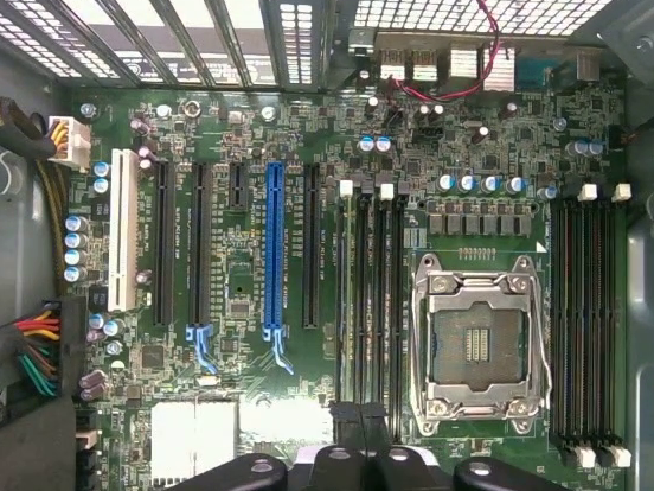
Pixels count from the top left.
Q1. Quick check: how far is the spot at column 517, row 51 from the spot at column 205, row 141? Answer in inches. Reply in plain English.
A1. Straight-line distance, the spot at column 517, row 51 to the spot at column 205, row 141: 7.0 inches.

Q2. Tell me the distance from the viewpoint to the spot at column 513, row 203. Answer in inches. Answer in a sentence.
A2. Seen from the camera, the spot at column 513, row 203 lies at a depth of 10.6 inches.

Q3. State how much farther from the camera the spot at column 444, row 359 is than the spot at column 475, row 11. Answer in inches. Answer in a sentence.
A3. The front-to-back separation from the spot at column 475, row 11 back to the spot at column 444, row 359 is 2.0 inches.

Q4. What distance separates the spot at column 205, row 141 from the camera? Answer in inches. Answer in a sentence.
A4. Relative to the camera, the spot at column 205, row 141 sits at a depth of 10.4 inches.

